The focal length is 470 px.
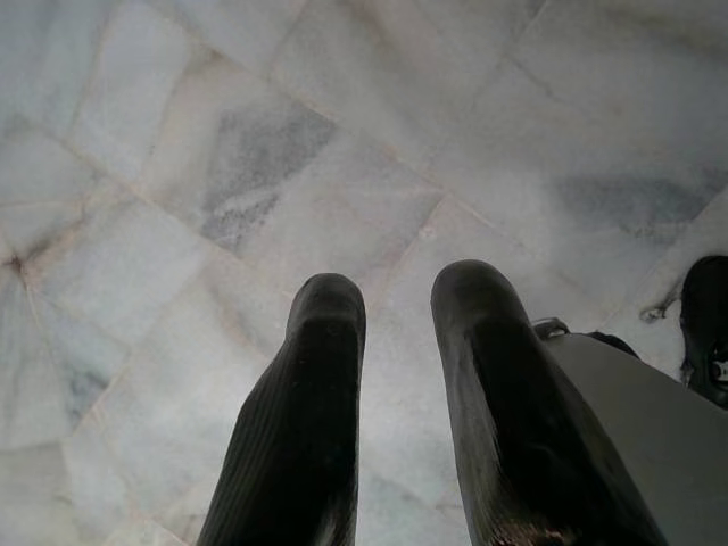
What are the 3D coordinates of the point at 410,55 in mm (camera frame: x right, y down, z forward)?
(52, -304, 624)

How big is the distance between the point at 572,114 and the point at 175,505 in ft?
2.79

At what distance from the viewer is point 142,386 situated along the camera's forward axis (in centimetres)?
75.3

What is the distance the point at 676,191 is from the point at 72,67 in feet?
2.96

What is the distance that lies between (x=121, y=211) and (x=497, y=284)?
77.2 cm

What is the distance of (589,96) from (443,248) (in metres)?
0.27

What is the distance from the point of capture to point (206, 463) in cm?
74.6

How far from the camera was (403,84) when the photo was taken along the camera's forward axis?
629 mm

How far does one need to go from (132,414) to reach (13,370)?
24.1 centimetres

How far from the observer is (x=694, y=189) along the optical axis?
0.58 m

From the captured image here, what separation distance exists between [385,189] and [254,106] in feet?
0.76

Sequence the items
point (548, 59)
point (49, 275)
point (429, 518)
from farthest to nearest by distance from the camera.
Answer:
point (49, 275), point (429, 518), point (548, 59)

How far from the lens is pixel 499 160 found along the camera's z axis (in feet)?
2.02

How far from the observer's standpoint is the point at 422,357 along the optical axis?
65.8 centimetres

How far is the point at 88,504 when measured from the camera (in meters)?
0.80

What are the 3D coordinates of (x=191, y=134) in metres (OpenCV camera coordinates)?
(-0.273, -0.217, 0.693)

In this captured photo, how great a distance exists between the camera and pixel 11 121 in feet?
2.46

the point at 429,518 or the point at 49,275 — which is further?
the point at 49,275

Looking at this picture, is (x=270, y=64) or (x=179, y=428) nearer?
(x=270, y=64)

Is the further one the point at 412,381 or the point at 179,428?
the point at 179,428

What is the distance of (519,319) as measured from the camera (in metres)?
0.08

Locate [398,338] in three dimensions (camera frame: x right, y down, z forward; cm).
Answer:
(3.9, 8.7, 66.2)

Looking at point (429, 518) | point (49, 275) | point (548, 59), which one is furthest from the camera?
point (49, 275)
